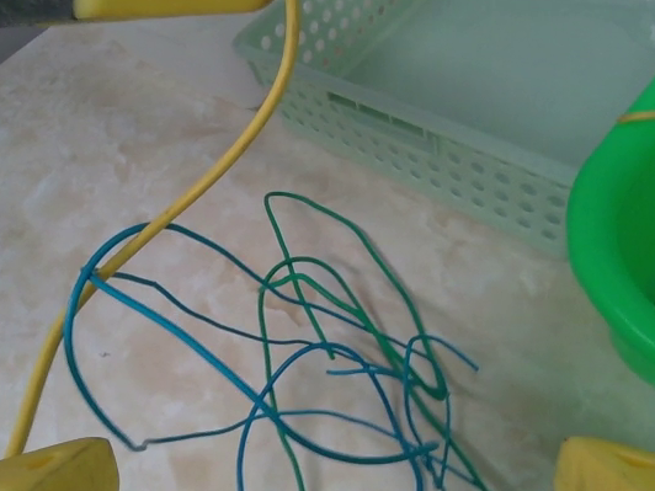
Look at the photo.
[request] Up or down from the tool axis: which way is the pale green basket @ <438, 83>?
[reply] Up.
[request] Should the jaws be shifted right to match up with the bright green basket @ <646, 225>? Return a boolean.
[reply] True
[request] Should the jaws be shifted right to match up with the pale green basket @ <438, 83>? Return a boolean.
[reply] True
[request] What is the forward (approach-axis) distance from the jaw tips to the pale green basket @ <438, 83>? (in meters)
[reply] 0.332m.
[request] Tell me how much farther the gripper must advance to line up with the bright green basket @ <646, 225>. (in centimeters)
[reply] 15.5cm.
